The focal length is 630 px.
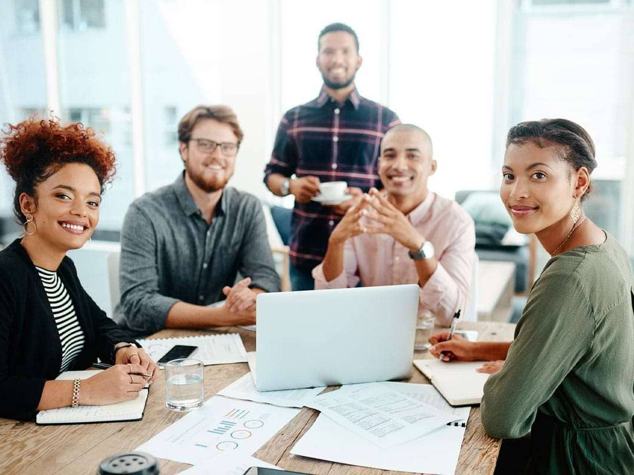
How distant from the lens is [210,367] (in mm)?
1634

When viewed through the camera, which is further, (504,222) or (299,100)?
(299,100)

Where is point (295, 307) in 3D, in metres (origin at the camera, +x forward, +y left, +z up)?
(1.40, 0.05, -0.16)

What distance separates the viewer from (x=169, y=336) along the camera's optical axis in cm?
191

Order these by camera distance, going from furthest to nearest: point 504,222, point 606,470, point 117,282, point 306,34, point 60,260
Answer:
point 306,34
point 504,222
point 117,282
point 60,260
point 606,470

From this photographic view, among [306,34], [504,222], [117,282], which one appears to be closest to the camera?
[117,282]

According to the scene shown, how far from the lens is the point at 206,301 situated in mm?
2408

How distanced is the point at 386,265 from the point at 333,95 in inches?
39.7

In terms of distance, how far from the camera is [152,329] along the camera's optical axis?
6.83ft

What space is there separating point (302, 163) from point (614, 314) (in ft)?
6.42

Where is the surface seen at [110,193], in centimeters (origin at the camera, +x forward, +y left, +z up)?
(643, 209, 44)

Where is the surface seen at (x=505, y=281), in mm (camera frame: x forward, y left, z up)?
(4020, -1203, -279)

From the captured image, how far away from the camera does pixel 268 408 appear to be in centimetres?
137

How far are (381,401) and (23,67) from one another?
6639mm

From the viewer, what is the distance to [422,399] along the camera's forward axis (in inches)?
56.2

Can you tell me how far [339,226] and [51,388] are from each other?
3.47 ft

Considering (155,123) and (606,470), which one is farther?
(155,123)

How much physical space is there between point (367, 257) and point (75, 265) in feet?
3.46

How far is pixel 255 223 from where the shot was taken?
96.9 inches

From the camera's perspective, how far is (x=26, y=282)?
1436 millimetres

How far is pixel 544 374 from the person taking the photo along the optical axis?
1.22 metres

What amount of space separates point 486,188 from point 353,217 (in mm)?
3576

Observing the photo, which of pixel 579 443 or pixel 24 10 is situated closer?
pixel 579 443
